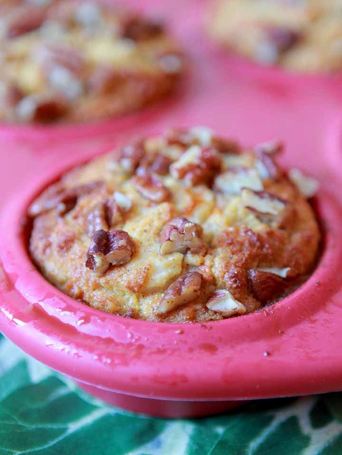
which one is more distant the spot at pixel (153, 127) or the muffin @ (177, 229)
The spot at pixel (153, 127) is further.
Checking: how far is the spot at pixel (254, 291) from the muffin @ (177, 229)?
0.022 metres or so.
Between the spot at pixel (254, 291) and the spot at pixel (106, 86), which is further from where the shot was taken?
Looks like the spot at pixel (106, 86).
What's the depth to the chopped pecan @ (61, 198)?
The chopped pecan @ (61, 198) sits about 0.199 metres away.
How much distance separates the camera from the spot at pixel (290, 218)?
Maybe 0.192 metres.
